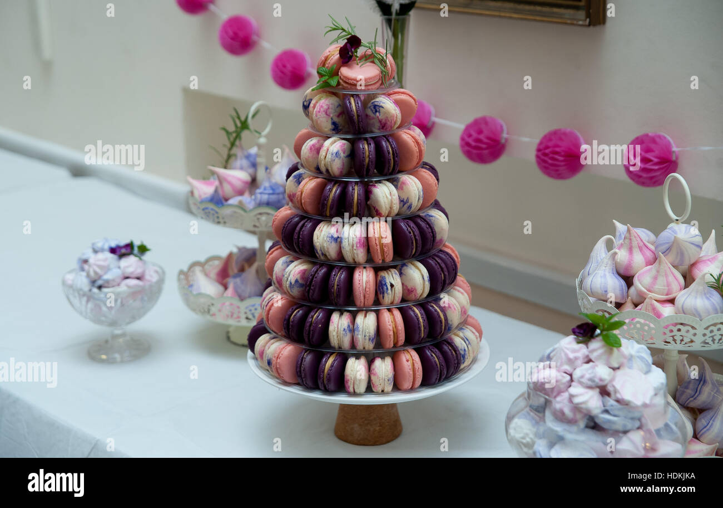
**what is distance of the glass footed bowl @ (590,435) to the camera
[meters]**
~1.382 m

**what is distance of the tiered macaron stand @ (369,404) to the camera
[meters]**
~1.590 m

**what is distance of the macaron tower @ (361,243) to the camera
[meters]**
~1.509 m

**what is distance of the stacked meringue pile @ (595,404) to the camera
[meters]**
~1.371 m

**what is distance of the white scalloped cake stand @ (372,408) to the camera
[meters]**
~1.627 m

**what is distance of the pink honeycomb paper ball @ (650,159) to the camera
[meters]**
~1.859 m

